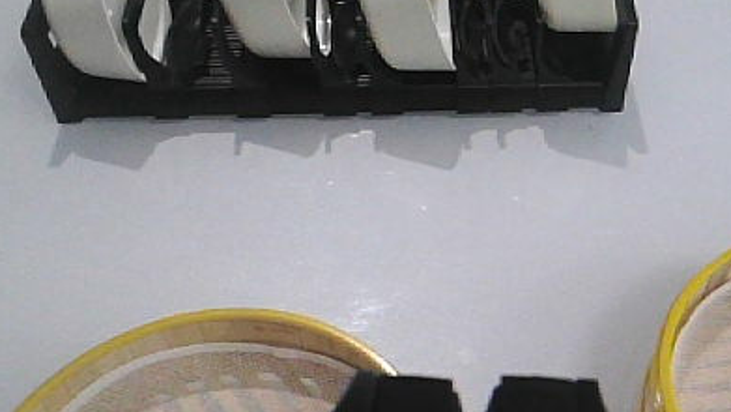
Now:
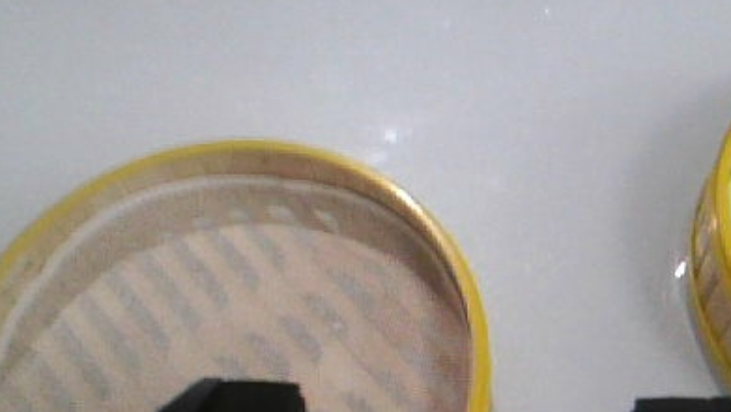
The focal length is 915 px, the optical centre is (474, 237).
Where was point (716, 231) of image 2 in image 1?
[660, 400]
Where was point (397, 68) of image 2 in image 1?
[379, 247]
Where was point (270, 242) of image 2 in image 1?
[257, 405]
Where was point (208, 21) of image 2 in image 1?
[210, 202]
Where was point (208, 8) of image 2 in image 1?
[211, 190]
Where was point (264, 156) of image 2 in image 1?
[257, 326]
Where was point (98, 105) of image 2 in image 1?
[105, 276]
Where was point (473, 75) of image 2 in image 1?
[447, 255]
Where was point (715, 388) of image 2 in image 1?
out of view
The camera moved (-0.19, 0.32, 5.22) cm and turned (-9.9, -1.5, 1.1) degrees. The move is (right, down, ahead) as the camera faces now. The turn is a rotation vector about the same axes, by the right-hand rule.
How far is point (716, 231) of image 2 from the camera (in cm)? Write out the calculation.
Same point in image 1: (660, 400)
Lens distortion: small
With the camera's turn undone = (660, 400) rotated by (9.9, 1.5, -1.1) degrees = (684, 237)
Parallax in x = 684 - 716 = -32 px
Pixels from centre = 684 - 474 = 210 px
Depth = (focal length * move right - pixels from centre * move ahead) / parallax = (915 * (-0.19) - 210 * 5.22) / (-32) = (-173.85 - 1096.2) / (-32) = -1270.05 / (-32) = 39.7 cm
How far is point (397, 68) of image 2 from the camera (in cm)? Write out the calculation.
Same point in image 1: (379, 247)
Lens distortion: small
With the camera's turn undone = (379, 247) rotated by (9.9, 1.5, -1.1) degrees = (401, 89)
Parallax in y = 89 - 68 = 21 px
Pixels from centre = 89 - 237 = -148 px
Depth = (focal length * move down - pixels from centre * move ahead) / parallax = (915 * 0.32 - (-148) * 5.22) / 21 = (292.8 - (-772.56)) / 21 = 1065.36 / 21 = 50.7 cm
